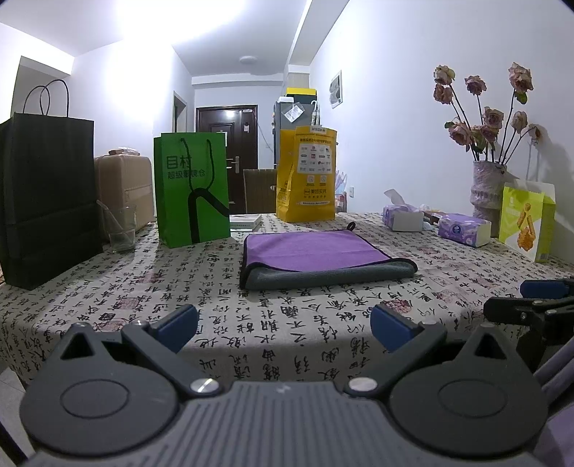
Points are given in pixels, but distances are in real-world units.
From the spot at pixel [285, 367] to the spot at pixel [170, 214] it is 0.452 m.
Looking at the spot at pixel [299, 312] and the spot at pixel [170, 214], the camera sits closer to the spot at pixel [299, 312].
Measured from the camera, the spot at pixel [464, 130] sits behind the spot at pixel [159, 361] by 0.529 m.
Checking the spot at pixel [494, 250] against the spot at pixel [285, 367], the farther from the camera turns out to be the spot at pixel [494, 250].
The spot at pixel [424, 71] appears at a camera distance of 1.061 m.
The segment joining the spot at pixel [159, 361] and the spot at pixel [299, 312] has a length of 0.275 m.
